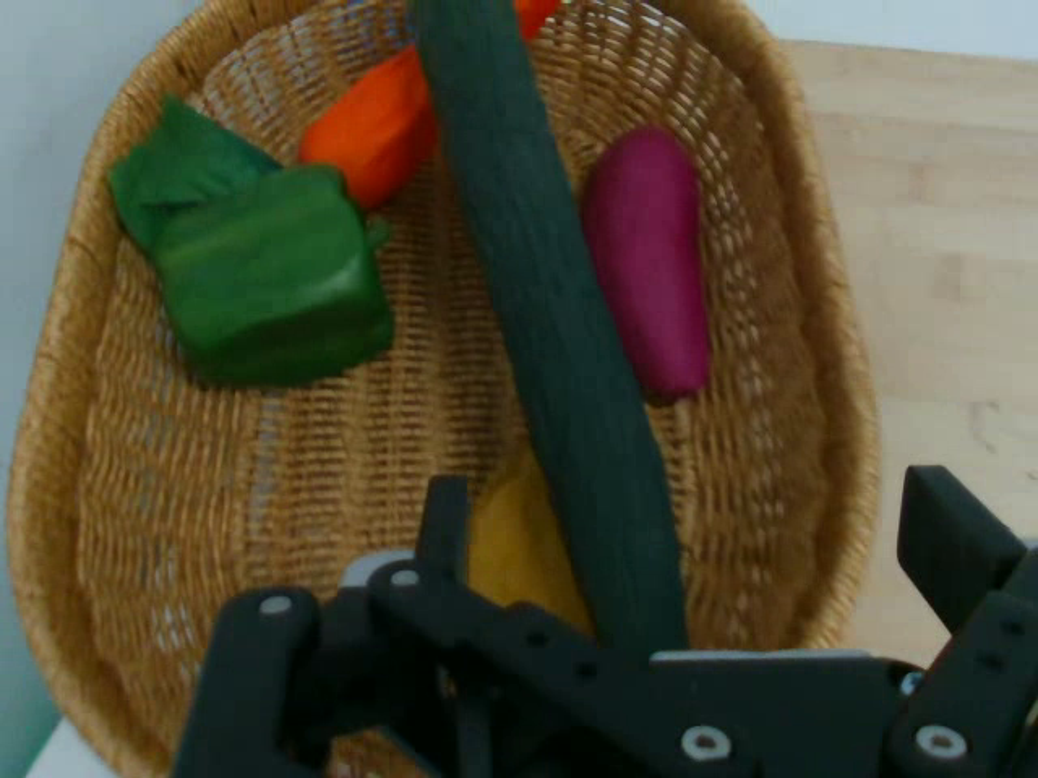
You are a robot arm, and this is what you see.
**Find the true width of the green pepper at <271, 287>. Roughly is fine.**
8 centimeters

**What's the spatial distance between the long dark green cucumber at <596, 446> and the orange carrot at <377, 133>? Roughly is fine.**
20 centimeters

